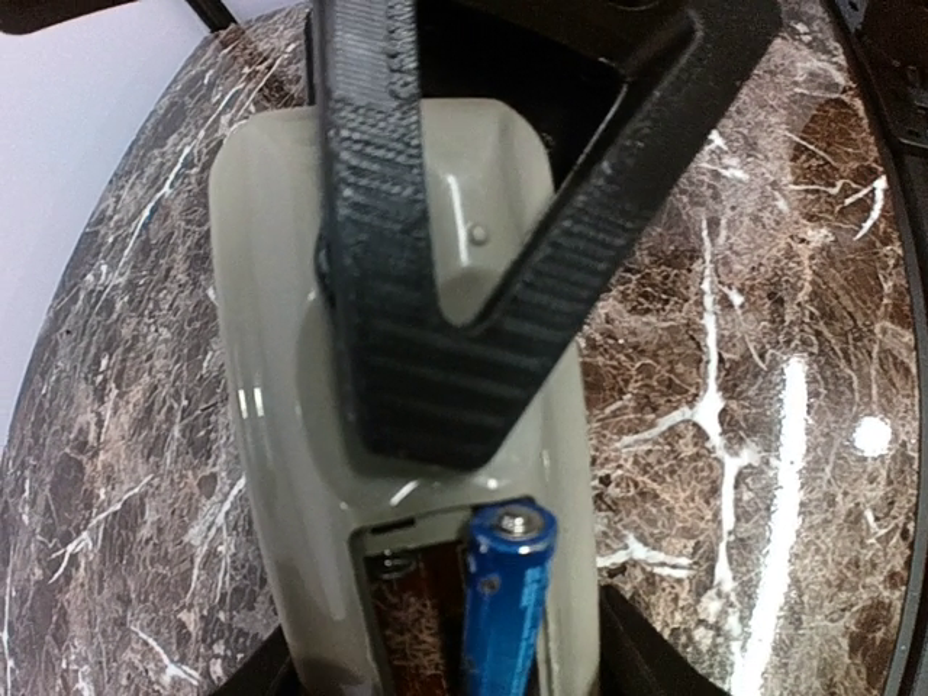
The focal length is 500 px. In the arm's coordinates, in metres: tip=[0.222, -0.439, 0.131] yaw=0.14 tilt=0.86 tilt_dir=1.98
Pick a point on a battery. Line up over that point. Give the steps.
Battery: pixel (511, 544)
Going straight down, the gripper lands at: (463, 613)
Error right in the image ~ 0.019 m
Error up in the image ~ 0.013 m
Image right, in the arm's axes = (cos(yaw), sin(yaw)) = (cos(0.14), sin(0.14)) = (0.990, 0.140)
Image up, in the arm's axes = (-sin(yaw), cos(yaw)) = (-0.140, 0.990)
Move = error right * image right + error up * image up = 0.019 * (0.990, 0.140) + 0.013 * (-0.140, 0.990) = (0.017, 0.016) m
Target = tip + move = (0.222, -0.439) + (0.017, 0.016) = (0.239, -0.423) m
Length of the move = sqrt(0.017**2 + 0.016**2) = 0.023 m
Already lined up (within 0.02 m)? 0.023 >= 0.02, so no
